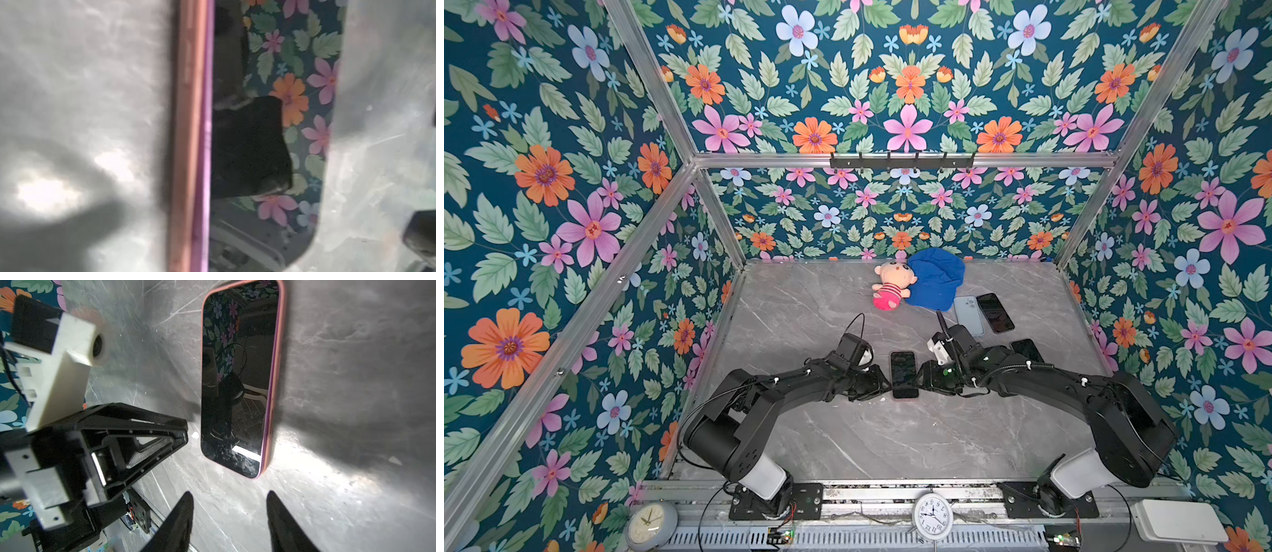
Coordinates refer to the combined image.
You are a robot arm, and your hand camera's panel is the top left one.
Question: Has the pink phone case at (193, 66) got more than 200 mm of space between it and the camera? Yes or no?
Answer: no

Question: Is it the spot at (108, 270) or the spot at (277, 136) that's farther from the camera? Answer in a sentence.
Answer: Of the spot at (108, 270) and the spot at (277, 136), the more distant from the viewpoint is the spot at (277, 136).

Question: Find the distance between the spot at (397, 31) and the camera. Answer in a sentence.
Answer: The distance from the camera to the spot at (397, 31) is 211 mm.

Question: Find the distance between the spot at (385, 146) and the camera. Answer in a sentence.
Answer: From the viewpoint of this photo, the spot at (385, 146) is 254 mm away.

